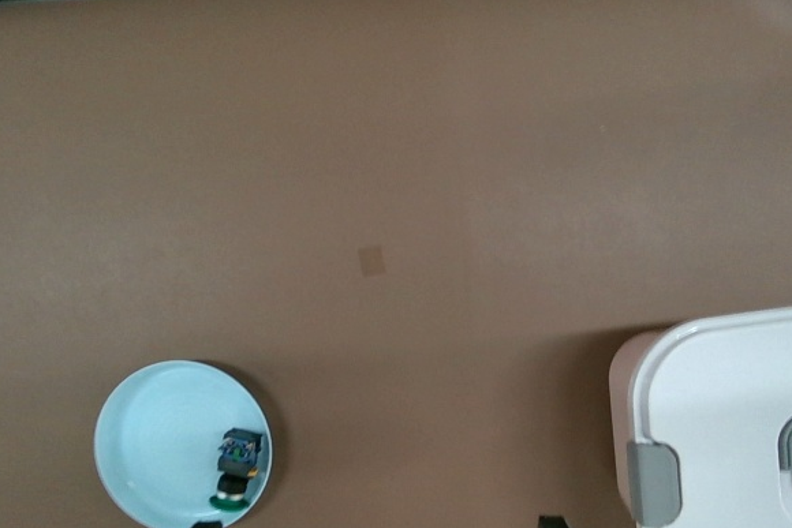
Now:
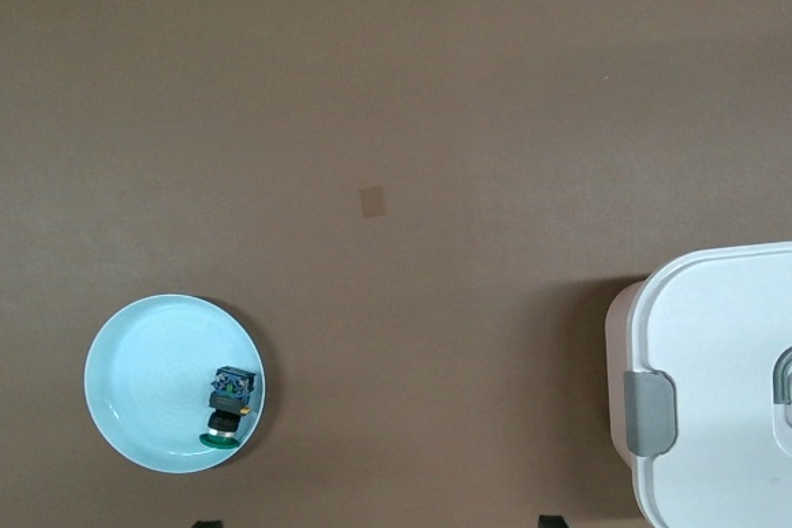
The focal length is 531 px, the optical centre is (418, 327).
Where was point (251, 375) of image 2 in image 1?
[258, 437]
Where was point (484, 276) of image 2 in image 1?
[485, 331]
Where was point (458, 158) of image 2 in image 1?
[455, 215]
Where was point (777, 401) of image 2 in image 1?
[783, 468]
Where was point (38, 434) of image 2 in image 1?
[52, 499]
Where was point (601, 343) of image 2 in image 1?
[605, 393]
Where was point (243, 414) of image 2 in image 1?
[251, 476]
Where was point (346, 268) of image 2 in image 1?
[347, 327]
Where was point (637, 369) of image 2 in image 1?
[639, 440]
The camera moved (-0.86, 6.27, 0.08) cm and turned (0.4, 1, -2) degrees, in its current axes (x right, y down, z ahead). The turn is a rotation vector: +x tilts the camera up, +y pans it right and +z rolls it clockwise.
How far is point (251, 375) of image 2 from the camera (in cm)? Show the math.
Same point in image 1: (258, 437)
Lens distortion: small
Without the rotation = (258, 437) rotated by (-0.4, -1, 2) degrees = (244, 436)
Parallax in y = 436 − 375 = 61 px
Pixels from centre = 436 − 327 = 109 px
Depth = (focal length × move down − pixels from centre × move ahead) / parallax = (531 × 6.27 − 109 × 0.08) / 61 = (3329.37 − 8.72) / 61 = 3320.65 / 61 = 54.4 cm
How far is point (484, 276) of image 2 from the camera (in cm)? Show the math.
Same point in image 1: (485, 331)
Lens distortion: small
Without the rotation = (485, 331) rotated by (-0.4, -1, 2) degrees = (475, 337)
Parallax in y = 337 − 276 = 61 px
Pixels from centre = 337 − 327 = 10 px
Depth = (focal length × move down − pixels from centre × move ahead) / parallax = (531 × 6.27 − 10 × 0.08) / 61 = (3329.37 − 0.8) / 61 = 3328.57 / 61 = 54.6 cm
